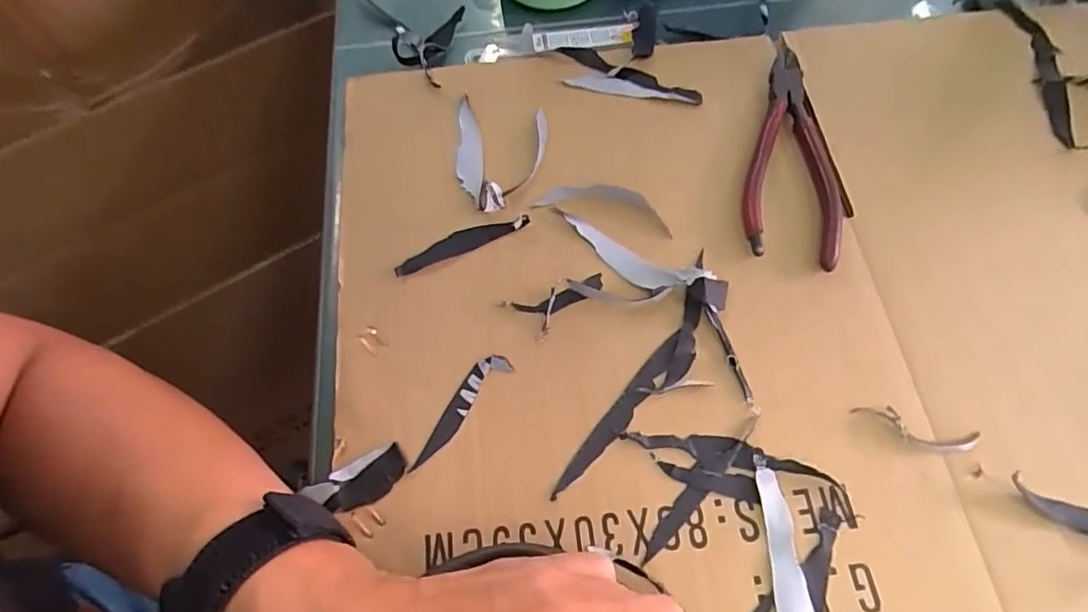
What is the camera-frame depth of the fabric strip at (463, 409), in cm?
28.7
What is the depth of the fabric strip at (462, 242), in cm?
32.7
